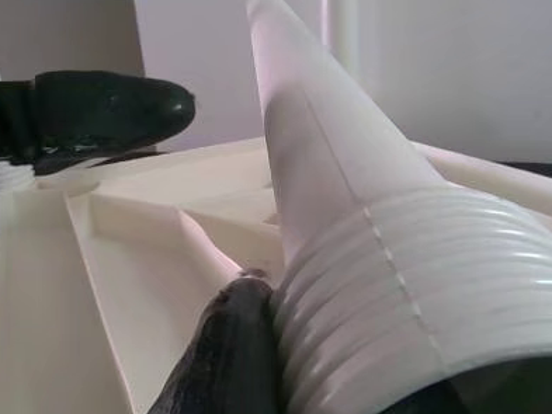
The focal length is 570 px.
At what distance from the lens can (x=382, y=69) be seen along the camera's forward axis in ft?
1.971

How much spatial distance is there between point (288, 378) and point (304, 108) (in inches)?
3.11

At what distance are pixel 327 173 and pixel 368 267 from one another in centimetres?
3.2

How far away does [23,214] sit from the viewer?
0.456 meters

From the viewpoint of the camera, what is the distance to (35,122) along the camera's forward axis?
171mm

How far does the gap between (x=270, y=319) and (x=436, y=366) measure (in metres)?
0.025

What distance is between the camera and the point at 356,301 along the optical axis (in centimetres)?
6.5

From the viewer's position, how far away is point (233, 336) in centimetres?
6.7

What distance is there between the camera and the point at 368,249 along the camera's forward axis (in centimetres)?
6.9

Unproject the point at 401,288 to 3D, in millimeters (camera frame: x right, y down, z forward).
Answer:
(14, 9, 63)

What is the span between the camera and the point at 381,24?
58.9 cm

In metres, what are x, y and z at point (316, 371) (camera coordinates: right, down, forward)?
(0.004, 0.018, 0.063)

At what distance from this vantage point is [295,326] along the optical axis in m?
0.070

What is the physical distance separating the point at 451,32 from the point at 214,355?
0.564 metres

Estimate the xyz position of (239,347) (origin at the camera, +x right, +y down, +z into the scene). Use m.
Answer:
(-0.004, 0.016, 0.065)

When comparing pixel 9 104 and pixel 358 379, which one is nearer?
pixel 358 379

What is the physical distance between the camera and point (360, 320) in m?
0.063

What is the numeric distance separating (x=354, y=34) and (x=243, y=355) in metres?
0.554

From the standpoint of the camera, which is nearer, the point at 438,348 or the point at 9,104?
the point at 438,348
